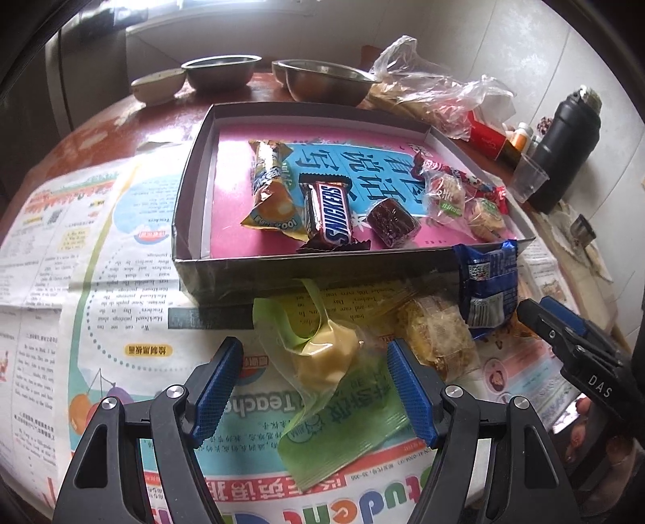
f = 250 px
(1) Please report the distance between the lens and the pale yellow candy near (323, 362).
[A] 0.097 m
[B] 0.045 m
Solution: A
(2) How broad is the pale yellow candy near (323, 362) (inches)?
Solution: 0.8 in
